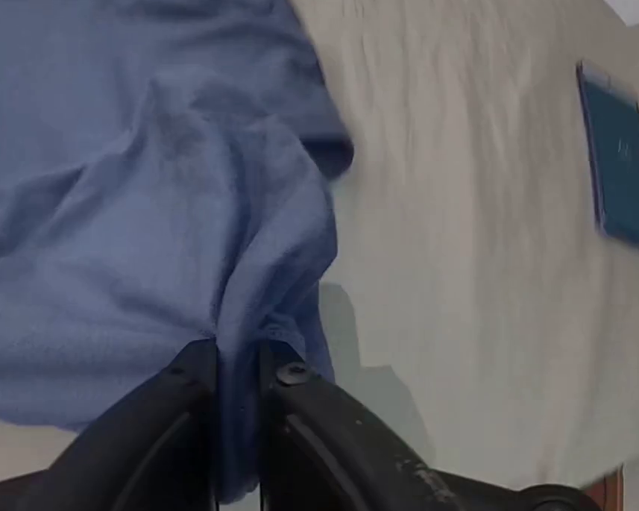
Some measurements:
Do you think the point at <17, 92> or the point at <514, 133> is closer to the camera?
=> the point at <17, 92>
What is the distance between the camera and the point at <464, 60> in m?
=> 0.282 m
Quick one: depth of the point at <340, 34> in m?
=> 0.269 m
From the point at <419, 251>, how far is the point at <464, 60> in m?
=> 0.160 m
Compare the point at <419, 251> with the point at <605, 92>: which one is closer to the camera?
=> the point at <419, 251>
